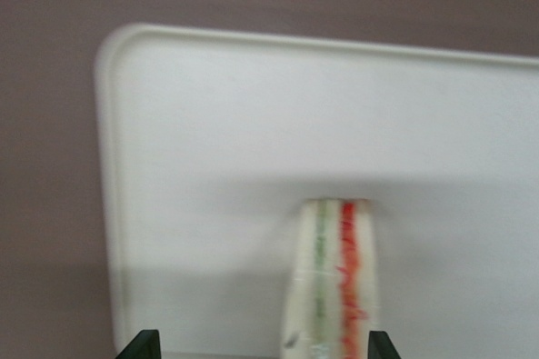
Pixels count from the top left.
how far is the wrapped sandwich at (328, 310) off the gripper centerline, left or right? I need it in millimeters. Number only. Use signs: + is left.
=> -33
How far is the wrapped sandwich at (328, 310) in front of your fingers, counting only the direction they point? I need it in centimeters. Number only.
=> 4.6
